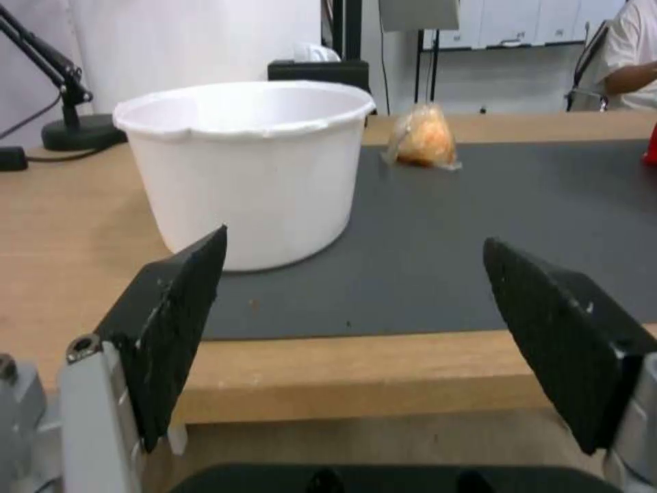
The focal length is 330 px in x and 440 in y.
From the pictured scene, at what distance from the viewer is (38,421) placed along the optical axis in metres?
0.07

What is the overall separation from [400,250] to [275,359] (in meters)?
0.14

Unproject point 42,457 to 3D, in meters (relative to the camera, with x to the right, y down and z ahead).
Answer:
(-0.062, 0.033, 0.070)

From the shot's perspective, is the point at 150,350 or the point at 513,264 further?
the point at 513,264

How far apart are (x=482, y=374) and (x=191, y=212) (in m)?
0.22

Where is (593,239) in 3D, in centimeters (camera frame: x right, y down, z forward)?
(24.8, -0.6, 30.9)

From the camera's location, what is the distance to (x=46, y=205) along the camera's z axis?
0.40 metres

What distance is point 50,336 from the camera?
23.4 centimetres

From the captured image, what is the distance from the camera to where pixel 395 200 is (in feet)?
1.25

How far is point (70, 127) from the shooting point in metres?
0.60

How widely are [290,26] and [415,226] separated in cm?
56.4

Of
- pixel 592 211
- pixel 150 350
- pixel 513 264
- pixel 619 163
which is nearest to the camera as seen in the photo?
pixel 150 350

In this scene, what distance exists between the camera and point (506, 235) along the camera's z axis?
12.49 inches

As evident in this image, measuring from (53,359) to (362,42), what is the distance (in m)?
2.87

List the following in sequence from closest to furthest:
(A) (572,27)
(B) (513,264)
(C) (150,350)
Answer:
(C) (150,350), (B) (513,264), (A) (572,27)

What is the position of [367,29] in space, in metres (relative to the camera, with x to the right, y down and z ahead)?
(0.309, -1.336, 2.680)

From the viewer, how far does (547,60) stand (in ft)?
9.37

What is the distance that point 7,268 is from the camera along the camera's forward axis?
0.30 meters

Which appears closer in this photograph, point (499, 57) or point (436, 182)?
point (436, 182)

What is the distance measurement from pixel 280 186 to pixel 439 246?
152 millimetres

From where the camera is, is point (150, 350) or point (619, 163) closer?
point (150, 350)

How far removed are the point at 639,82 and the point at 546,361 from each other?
2.19m

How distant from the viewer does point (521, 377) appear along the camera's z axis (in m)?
0.20
